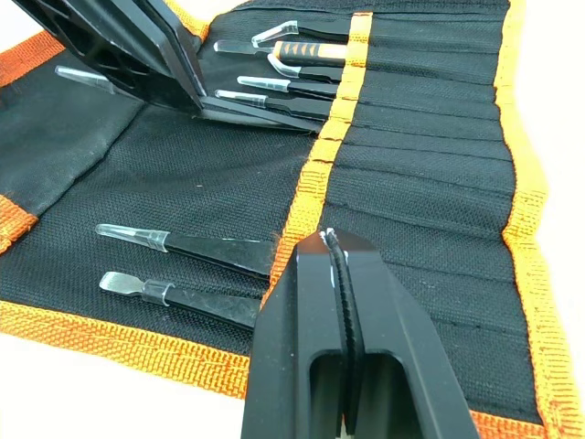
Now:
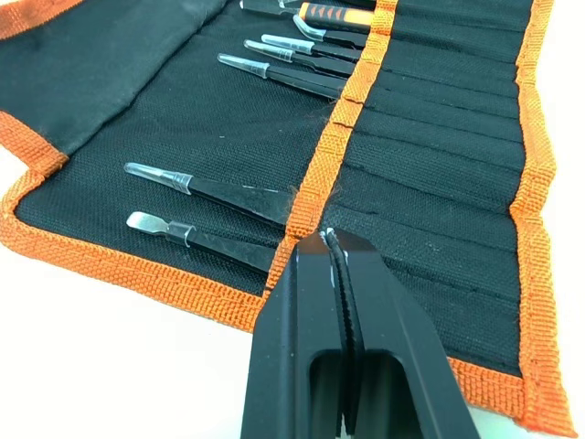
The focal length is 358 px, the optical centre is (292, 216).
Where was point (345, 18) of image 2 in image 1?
[319, 53]
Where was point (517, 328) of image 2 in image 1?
[530, 366]
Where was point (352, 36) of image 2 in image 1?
[327, 70]
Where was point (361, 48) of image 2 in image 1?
[337, 81]
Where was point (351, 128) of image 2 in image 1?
[331, 163]
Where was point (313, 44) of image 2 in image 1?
[288, 82]
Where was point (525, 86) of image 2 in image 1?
[505, 107]
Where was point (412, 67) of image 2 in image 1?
[391, 93]
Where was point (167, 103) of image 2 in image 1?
[145, 149]
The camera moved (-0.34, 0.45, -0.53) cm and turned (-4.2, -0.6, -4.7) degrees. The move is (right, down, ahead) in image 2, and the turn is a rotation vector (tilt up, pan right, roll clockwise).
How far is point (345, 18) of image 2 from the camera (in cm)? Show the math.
Same point in image 1: (319, 53)
Lens distortion: small
Corrected for the turn = (319, 53) rotated by (4.2, 0.6, 4.7) degrees = (339, 23)
Parallax in x = 339 − 345 = -6 px, too small to triangulate
Depth by eye ≈ 15.9 cm
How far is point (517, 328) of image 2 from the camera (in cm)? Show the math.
Same point in image 1: (530, 366)
Lens distortion: small
Corrected for the turn = (530, 366) rotated by (4.2, 0.6, 4.7) degrees = (517, 355)
Parallax in y = 355 − 328 = 27 px
Pixels from centre = 355 − 216 = 139 px
Depth = (focal length × move down − pixels from centre × move ahead) ÷ parallax = (358 × 0.45 − 139 × (-0.53)) ÷ 27 = (161.1 − (-73.67)) ÷ 27 = 234.77 ÷ 27 = 8.7 cm
